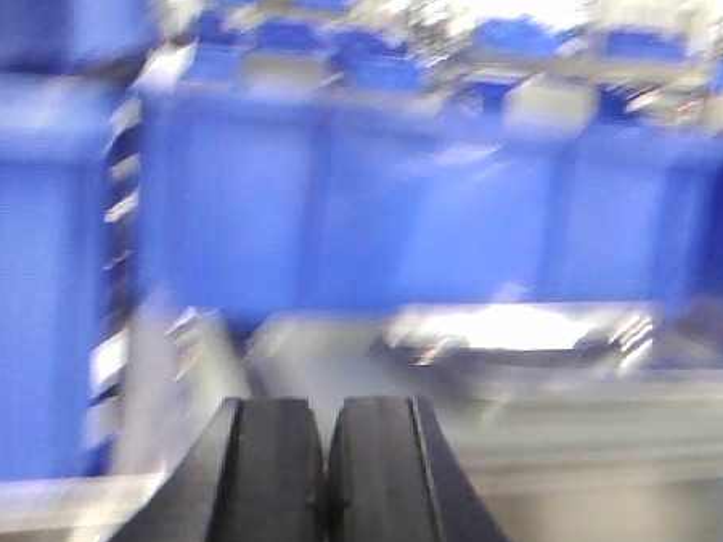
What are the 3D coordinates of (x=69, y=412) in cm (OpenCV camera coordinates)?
(-13.1, 6.4, 35.7)

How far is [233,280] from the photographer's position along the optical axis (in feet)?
1.869

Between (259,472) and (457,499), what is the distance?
2.3 cm

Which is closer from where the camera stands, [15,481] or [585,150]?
[15,481]

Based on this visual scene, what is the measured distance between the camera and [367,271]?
601 millimetres

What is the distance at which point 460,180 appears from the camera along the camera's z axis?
0.610m

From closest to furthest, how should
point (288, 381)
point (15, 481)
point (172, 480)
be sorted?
point (172, 480), point (15, 481), point (288, 381)

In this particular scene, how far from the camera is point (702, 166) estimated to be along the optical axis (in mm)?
717

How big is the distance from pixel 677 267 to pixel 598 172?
13.2 cm

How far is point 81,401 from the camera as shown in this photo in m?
0.363

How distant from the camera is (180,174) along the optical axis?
53.9 cm

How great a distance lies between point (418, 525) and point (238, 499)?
2.0 centimetres

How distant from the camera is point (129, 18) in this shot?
2.424ft

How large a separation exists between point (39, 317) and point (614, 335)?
0.435m

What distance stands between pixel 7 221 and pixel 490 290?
41.2cm

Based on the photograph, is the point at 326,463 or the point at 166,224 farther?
the point at 166,224

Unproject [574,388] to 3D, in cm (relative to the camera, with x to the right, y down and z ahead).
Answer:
(11.7, 6.4, 45.4)

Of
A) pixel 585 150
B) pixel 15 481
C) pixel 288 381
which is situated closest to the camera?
pixel 15 481

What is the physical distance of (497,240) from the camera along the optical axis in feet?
2.087

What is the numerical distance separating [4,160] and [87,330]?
9.4 cm

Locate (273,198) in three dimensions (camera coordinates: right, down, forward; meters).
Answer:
(-0.062, -0.052, 0.563)

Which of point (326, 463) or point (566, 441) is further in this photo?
point (566, 441)

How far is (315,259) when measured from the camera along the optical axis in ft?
1.913
